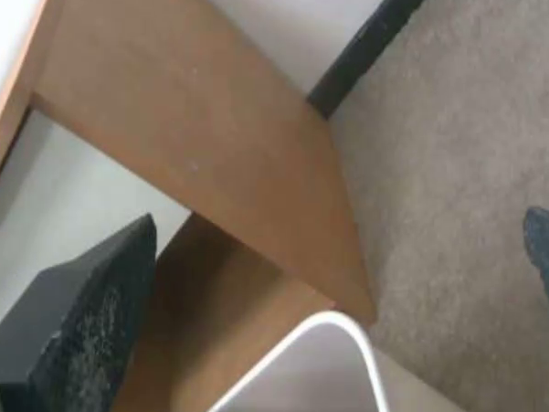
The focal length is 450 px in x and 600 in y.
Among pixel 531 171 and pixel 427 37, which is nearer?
pixel 531 171

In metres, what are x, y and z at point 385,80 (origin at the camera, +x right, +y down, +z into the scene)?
(0.181, -0.152, 0.709)

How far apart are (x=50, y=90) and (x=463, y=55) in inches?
20.12

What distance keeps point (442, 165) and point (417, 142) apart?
0.055 m

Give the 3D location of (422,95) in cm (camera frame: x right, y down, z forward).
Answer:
(21.7, -12.2, 63.9)

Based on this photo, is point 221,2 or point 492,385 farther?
point 221,2

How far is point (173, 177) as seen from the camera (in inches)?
16.46

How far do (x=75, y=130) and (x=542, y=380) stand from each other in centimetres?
45.4

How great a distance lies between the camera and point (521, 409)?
41.1cm

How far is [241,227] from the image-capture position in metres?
0.457

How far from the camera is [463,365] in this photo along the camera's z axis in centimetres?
46.7

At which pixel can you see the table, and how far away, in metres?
(182, 115), 0.475 metres

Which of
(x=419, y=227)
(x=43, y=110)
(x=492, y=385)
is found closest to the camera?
(x=43, y=110)

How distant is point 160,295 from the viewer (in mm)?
861

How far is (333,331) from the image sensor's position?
0.260 meters

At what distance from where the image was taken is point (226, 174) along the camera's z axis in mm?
483

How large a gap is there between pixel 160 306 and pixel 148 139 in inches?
18.88

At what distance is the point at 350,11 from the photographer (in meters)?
0.712
